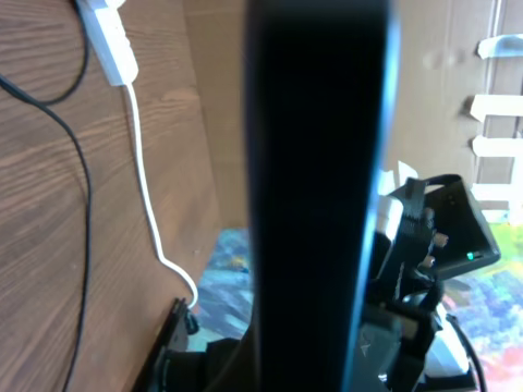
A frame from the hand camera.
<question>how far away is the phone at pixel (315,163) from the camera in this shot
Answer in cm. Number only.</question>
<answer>4.8</answer>
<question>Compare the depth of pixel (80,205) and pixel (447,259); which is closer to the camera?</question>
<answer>pixel (447,259)</answer>
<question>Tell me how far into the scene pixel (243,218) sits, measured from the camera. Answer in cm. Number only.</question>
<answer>107.4</answer>
